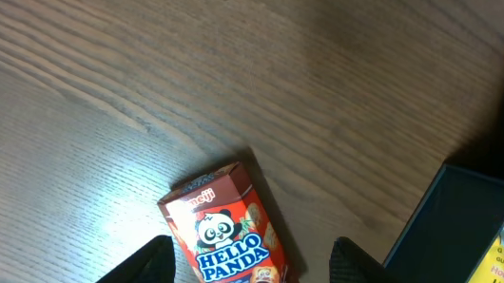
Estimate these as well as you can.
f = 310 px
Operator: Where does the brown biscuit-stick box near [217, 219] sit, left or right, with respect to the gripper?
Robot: left
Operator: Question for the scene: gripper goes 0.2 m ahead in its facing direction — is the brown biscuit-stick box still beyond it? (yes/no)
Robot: no
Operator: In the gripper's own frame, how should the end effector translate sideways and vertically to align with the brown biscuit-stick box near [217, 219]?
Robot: left: 0.026 m, then down: 0.091 m
